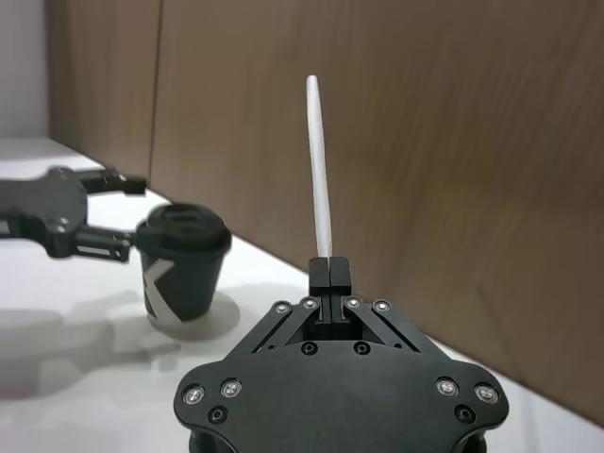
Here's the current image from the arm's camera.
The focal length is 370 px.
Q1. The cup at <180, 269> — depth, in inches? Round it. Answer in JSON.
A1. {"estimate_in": 13}

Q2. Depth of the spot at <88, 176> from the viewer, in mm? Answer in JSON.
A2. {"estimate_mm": 333}

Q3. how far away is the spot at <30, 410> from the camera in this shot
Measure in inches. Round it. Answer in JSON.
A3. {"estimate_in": 11}

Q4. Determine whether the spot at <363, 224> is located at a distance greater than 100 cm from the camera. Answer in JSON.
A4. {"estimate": false}

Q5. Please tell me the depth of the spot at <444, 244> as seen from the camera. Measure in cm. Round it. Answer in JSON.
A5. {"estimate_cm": 41}

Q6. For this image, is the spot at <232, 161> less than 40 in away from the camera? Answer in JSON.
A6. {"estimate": true}

